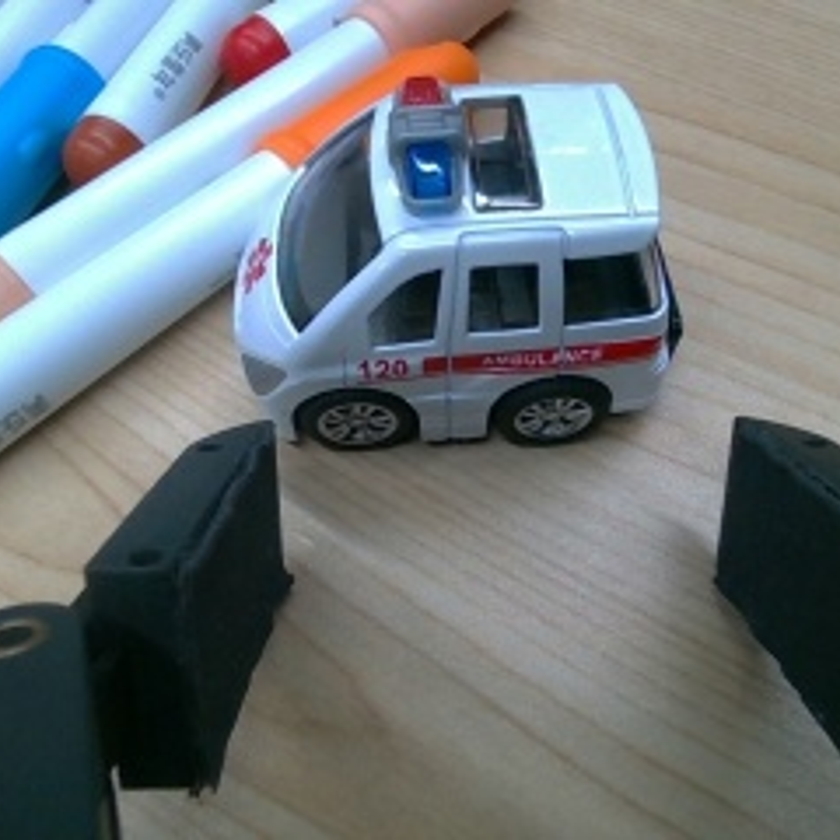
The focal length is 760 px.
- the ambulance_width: 0.058 metres
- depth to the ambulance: 0.093 metres
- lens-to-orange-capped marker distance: 0.117 metres
